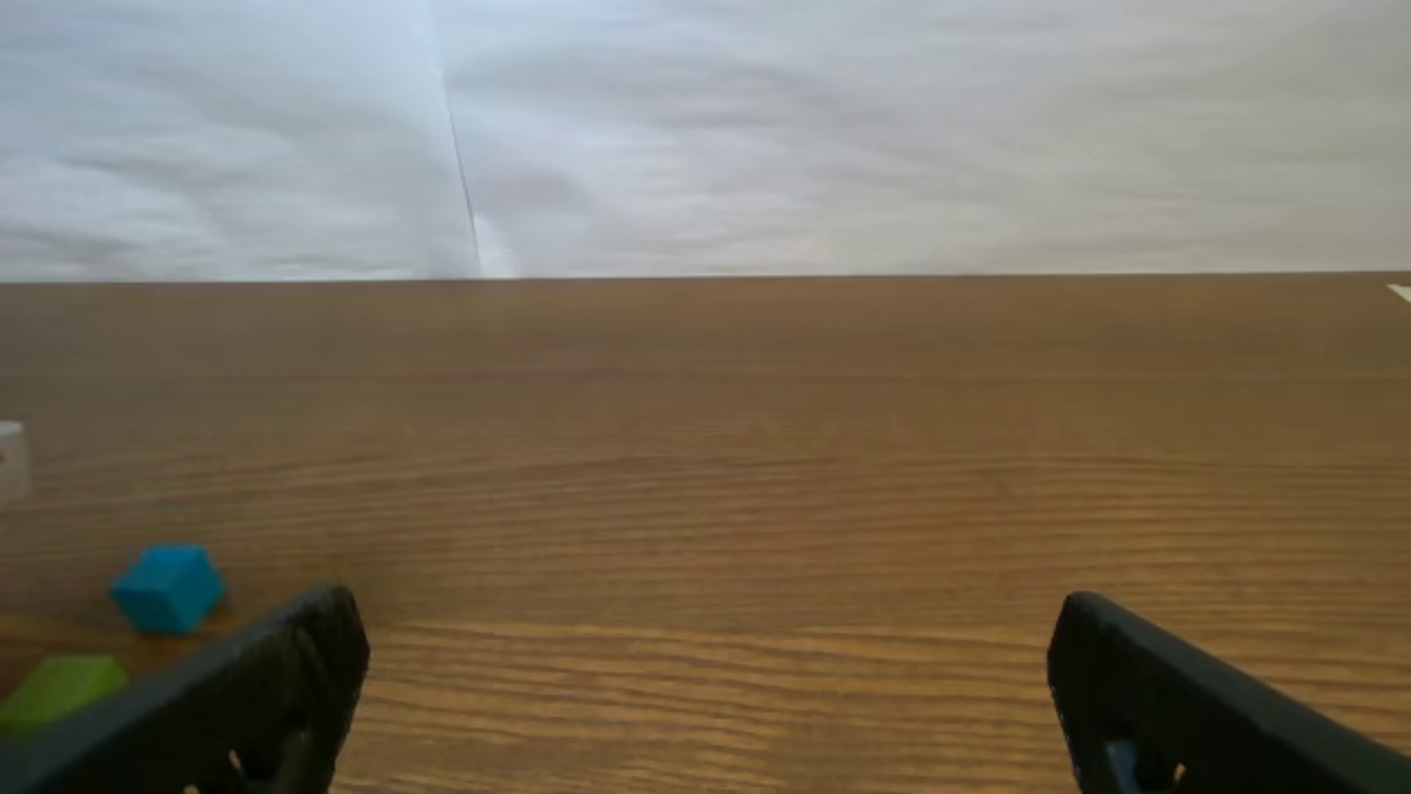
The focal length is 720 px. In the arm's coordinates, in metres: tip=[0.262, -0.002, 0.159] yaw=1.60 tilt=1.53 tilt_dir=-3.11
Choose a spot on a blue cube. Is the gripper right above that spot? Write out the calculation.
Blue cube: at (168, 585)
Going straight down, the gripper lands: below the picture
Offset right in the picture: about -0.239 m
Offset up in the picture: about 0.153 m
Picture right, in the arm's axes = (cos(yaw), sin(yaw)) = (cos(1.60), sin(1.60)) = (-0.029, 1.000)
Picture up, in the arm's axes = (-sin(yaw), cos(yaw)) = (-1.000, -0.029)
Move = offset right * picture right + offset up * picture up = -0.239 * (-0.029, 1.000) + 0.153 * (-1.000, -0.029) = (-0.146, -0.243) m
Target = tip + move = (0.262, -0.002) + (-0.146, -0.243) = (0.116, -0.245) m
Distance to move = sqrt((-0.146)^2 + (-0.243)^2) = 0.283 m
Lined up (within 0.02 m)? 0.283 >= 0.02, so no
